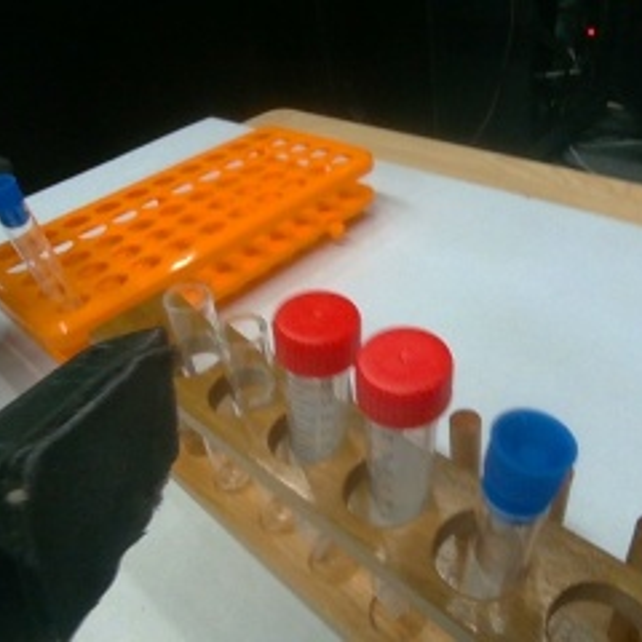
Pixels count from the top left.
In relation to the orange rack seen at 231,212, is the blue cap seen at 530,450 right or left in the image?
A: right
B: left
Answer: A
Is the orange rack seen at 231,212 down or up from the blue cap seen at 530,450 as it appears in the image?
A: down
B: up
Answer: B
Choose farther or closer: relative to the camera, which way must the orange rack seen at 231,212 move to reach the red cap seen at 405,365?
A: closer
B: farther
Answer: A
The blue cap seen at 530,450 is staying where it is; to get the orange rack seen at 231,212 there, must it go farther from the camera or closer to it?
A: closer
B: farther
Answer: A
